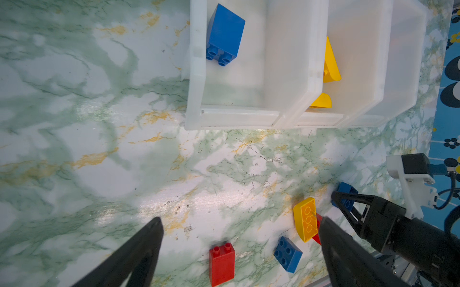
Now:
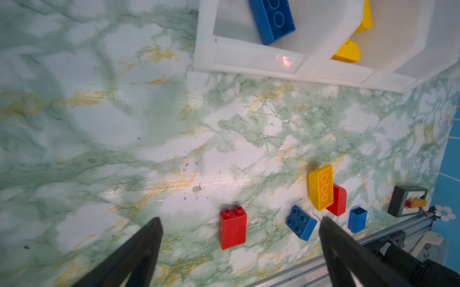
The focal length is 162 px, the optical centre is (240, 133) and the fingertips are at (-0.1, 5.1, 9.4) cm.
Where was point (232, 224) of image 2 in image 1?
[221, 261]
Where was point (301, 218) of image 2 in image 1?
[287, 250]
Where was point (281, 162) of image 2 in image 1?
[267, 198]
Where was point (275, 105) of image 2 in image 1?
[259, 148]
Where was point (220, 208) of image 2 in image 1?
[209, 245]
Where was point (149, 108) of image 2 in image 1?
[146, 162]
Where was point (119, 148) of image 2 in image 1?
[117, 199]
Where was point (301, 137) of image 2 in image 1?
[284, 172]
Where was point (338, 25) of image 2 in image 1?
[303, 95]
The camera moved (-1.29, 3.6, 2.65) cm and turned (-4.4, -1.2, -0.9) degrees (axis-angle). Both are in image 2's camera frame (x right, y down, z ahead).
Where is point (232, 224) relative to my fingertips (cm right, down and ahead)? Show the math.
Match in image 1: (221, 261)
Lens distortion: small, but non-square pixels can throw off triangulation
Estimated depth ≈ 19.6 cm
Right of the camera ≈ -0.9 cm
Down from the camera ≈ 10.5 cm
From the fingertips = (right, down, depth) - fingertips = (-0.9, 10.5, 19.6) - (-0.1, 5.1, 9.4) = (-0.8, 5.4, 10.2) cm
If I closed now, would that point be between the fingertips? no
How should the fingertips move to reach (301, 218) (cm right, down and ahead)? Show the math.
Match in image 1: (287, 250)
Lens distortion: small, but non-square pixels can throw off triangulation
Estimated depth ≈ 23.8 cm
Right of the camera ≈ 9.0 cm
Down from the camera ≈ 11.9 cm
From the fingertips = (right, down, depth) - fingertips = (9.0, 11.9, 23.8) - (-0.1, 5.1, 9.4) = (9.1, 6.8, 14.4) cm
If I closed now, would that point be between the fingertips? no
